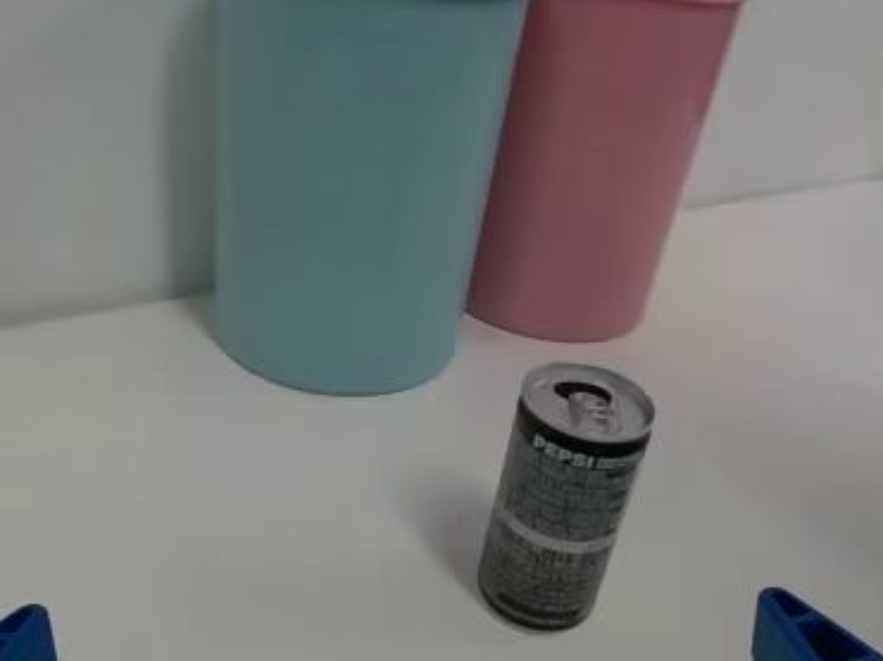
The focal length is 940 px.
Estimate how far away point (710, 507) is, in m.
0.49
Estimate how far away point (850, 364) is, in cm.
64.3
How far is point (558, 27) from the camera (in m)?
0.52
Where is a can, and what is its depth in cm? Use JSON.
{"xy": [565, 493], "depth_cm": 35.7}
